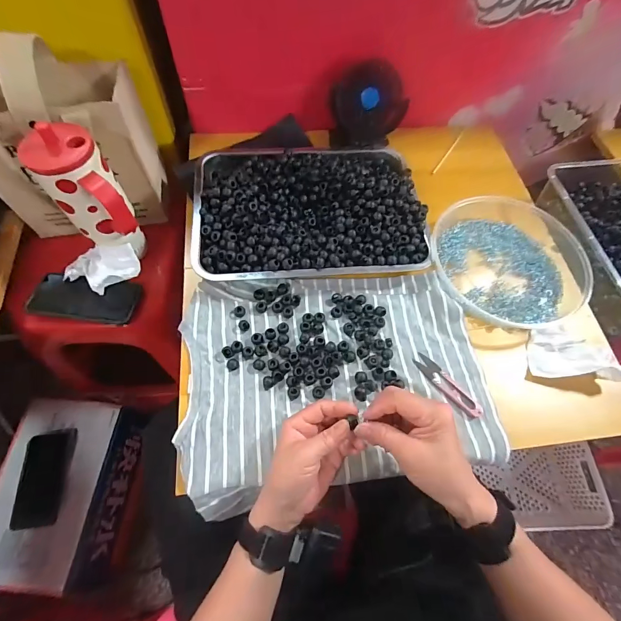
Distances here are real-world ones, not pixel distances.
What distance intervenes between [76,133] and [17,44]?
4.58 inches

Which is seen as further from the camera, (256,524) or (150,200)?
(150,200)

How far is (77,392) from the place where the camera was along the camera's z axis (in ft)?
2.464

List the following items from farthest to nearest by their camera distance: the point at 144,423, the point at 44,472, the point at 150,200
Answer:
the point at 144,423 > the point at 44,472 > the point at 150,200

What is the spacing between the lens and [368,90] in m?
0.553

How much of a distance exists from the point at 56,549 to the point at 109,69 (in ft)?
2.674

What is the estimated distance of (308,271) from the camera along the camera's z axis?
48.6 centimetres

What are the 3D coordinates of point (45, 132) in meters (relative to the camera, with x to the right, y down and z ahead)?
(-0.312, -0.211, 0.415)

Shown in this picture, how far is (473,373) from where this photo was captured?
466 mm

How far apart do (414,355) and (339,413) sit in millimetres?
151

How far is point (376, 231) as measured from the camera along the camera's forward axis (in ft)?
1.649

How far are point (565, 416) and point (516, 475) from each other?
466 mm

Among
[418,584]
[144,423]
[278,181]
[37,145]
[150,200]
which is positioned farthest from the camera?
[144,423]

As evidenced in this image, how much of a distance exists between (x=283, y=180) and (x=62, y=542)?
0.747 meters

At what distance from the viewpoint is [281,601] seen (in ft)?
1.194

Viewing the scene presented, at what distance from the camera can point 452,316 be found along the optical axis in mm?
492

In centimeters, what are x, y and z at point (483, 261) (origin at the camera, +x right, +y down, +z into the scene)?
(26.8, -7.7, 54.6)

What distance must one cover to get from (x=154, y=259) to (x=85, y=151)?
21.5cm

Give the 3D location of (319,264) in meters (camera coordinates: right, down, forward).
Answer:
(0.012, -0.063, 0.479)

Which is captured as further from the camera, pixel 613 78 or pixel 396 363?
pixel 613 78

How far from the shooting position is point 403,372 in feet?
1.507

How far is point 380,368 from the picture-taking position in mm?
455

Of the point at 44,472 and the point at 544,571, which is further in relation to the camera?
the point at 44,472
